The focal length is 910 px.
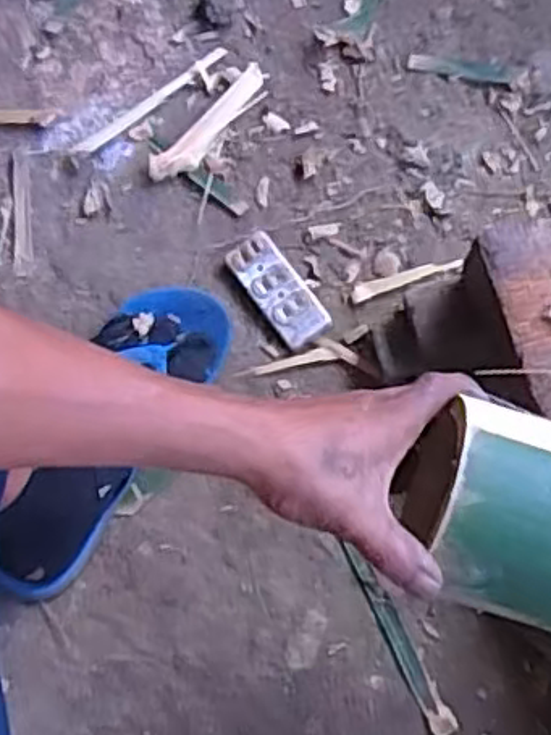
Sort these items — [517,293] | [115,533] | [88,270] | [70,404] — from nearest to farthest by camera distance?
[70,404] < [517,293] < [115,533] < [88,270]

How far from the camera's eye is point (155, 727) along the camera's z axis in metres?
0.678

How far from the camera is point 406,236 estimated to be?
783mm

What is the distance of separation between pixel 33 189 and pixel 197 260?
0.530ft

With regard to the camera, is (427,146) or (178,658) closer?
(178,658)

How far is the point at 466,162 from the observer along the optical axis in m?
0.795

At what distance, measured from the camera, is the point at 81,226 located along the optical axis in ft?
2.621

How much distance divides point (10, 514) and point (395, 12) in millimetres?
580

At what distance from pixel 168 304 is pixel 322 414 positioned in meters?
0.318

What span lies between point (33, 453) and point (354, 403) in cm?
17.3

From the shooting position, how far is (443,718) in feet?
2.124

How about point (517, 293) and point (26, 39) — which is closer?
point (517, 293)

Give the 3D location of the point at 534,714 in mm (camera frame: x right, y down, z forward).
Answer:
(178, 237, 645)

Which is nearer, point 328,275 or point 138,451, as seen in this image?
point 138,451

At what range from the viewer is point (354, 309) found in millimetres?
768

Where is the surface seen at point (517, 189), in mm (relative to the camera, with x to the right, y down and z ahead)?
(214, -158, 791)

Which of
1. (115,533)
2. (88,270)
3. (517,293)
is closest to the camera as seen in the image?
(517,293)

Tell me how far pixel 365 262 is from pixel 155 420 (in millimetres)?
402

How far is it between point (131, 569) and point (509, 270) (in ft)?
1.191

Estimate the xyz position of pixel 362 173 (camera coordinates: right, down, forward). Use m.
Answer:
(0.078, -0.175, 0.801)

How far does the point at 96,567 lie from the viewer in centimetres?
71.5

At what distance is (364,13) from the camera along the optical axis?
85.4 cm

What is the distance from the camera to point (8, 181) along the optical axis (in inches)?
31.66
